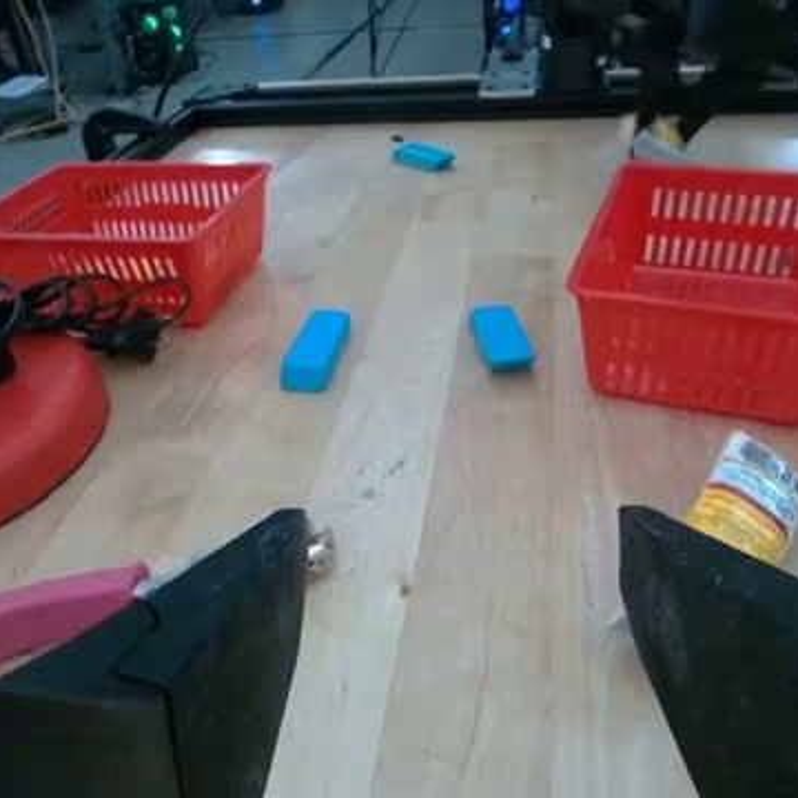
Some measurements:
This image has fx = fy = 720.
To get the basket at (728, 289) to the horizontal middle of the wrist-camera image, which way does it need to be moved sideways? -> Left.
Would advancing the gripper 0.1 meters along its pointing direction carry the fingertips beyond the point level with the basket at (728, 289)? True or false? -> False.
